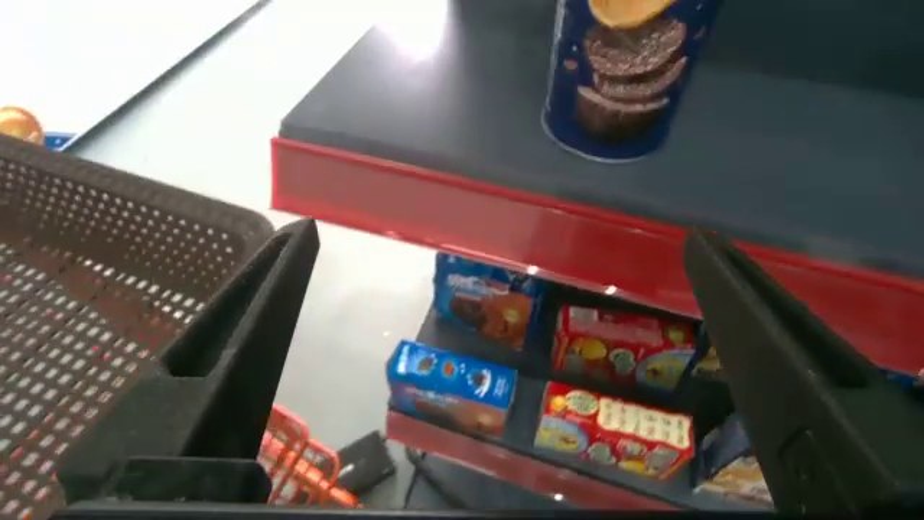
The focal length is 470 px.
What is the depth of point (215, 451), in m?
0.076
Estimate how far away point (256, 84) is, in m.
1.765
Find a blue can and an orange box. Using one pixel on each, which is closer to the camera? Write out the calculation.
Blue can: at (627, 48), depth ≈ 19.8 cm
Orange box: at (630, 435), depth ≈ 47.4 cm
Compare the depths: 19.8 < 47.4
Answer: blue can
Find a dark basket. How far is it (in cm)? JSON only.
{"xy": [123, 250], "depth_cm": 33.7}
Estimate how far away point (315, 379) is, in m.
1.168
